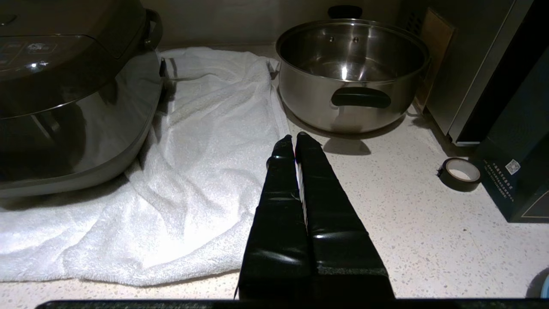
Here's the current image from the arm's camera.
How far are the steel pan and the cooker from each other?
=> The distance separating the steel pan and the cooker is roughly 47.4 cm.
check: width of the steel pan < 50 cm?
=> Yes.
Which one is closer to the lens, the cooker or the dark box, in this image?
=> For the cooker versus the dark box, closer to the camera is the cooker.
